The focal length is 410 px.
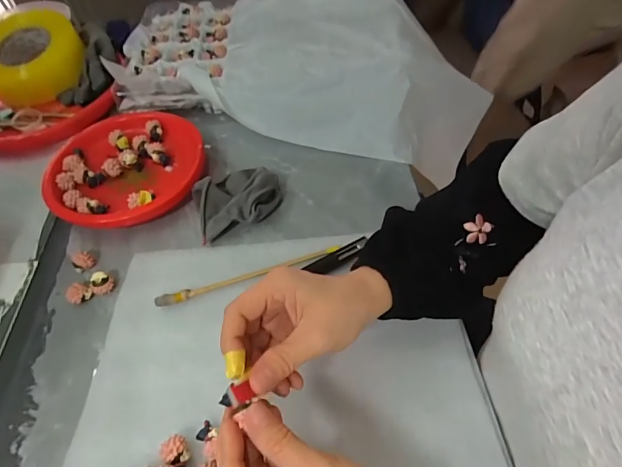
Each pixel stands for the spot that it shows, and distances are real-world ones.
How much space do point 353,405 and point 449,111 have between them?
413 millimetres

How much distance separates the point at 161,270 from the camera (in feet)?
1.323

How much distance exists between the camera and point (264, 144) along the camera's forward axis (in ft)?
1.671

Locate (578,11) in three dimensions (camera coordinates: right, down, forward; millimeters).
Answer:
(637, -531, 993)

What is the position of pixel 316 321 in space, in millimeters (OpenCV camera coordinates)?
(3, 57, 263)

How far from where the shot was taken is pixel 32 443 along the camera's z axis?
31.3 cm

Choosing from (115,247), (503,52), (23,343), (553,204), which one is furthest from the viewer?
(503,52)

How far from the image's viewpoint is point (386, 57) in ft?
1.732

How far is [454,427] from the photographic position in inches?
12.10

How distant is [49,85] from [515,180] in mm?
624

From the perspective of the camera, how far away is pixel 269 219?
448 millimetres

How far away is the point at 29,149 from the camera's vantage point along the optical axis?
55.0 cm

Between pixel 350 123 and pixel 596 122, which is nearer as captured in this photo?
pixel 596 122

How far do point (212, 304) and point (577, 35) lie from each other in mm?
1166

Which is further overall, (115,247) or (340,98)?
(340,98)

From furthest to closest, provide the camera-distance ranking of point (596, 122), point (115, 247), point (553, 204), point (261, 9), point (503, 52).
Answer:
point (503, 52) > point (261, 9) > point (115, 247) > point (553, 204) > point (596, 122)

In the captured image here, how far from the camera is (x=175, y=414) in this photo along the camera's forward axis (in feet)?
1.044

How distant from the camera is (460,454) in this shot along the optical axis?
296mm

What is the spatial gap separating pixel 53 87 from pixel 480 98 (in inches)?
24.14

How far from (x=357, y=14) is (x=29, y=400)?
0.592 metres

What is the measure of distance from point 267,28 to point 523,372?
0.533 metres

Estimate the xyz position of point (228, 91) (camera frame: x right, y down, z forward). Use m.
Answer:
(-0.106, -0.181, 0.513)

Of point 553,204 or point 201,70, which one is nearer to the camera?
point 553,204
